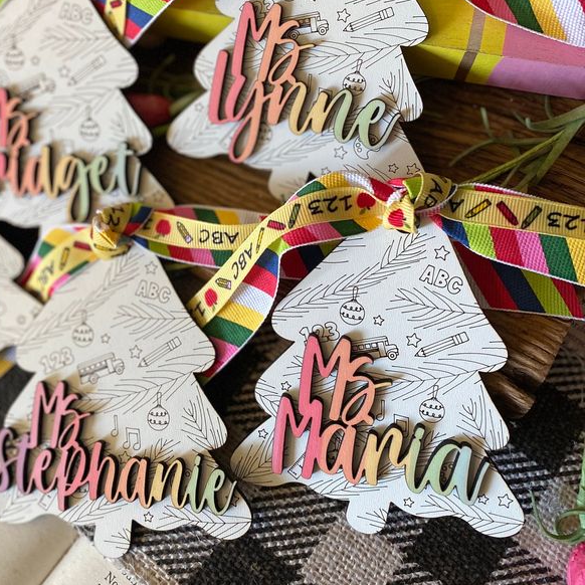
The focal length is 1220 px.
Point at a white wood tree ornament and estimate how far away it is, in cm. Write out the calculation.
Location: (414, 368)
Edges: (366, 235), (420, 516)
Size in the image = √((420 − 366)² + (516 − 235)²) = 286 px
Real size ≈ 8.9 cm
Distance = focal length × real size ÷ size in the image = 1220 × 8.9 ÷ 286 = 38.0 cm
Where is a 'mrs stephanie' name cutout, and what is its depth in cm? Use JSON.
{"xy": [94, 463], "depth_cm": 40.1}
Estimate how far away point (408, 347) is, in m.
0.381
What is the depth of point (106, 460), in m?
0.400
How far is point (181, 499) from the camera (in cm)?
39.2
